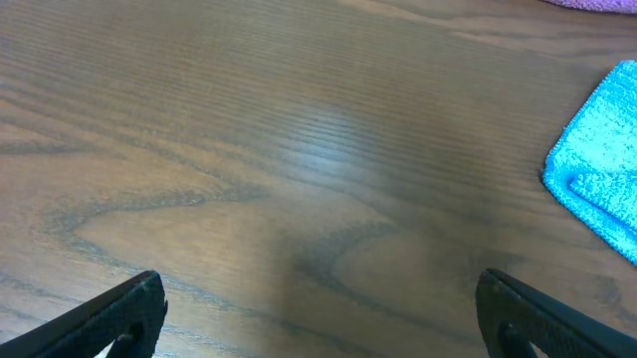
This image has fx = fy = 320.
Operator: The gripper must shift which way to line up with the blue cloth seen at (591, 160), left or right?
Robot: I'd say right.
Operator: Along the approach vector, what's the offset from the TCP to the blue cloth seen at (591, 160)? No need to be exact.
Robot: About 14 cm along the axis.
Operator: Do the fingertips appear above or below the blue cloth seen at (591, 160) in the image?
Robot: The fingertips appear below the blue cloth seen at (591, 160) in the image.
